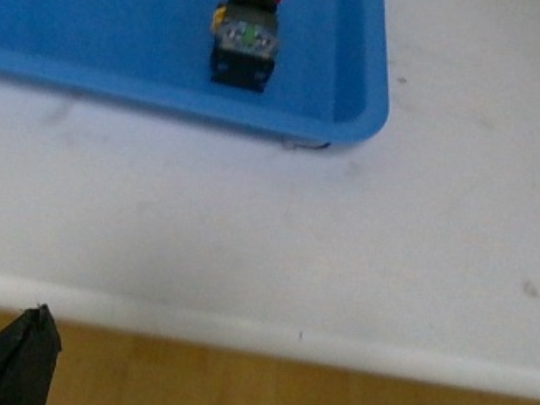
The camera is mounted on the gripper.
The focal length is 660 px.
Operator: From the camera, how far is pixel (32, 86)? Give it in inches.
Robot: Along the camera's viewing axis, pixel (32, 86) is 13.8 in out.
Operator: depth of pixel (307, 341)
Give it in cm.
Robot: Pixel (307, 341) appears at a camera distance of 31.1 cm.
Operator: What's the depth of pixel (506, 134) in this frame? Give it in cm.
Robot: Seen from the camera, pixel (506, 134) lies at a depth of 42.5 cm.
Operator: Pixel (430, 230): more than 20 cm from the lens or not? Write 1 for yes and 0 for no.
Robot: 1
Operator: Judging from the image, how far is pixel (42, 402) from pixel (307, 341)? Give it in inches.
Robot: Measured in 3D, the distance from pixel (42, 402) to pixel (307, 341) is 8.8 in.
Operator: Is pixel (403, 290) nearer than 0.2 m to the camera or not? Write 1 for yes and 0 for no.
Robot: 0
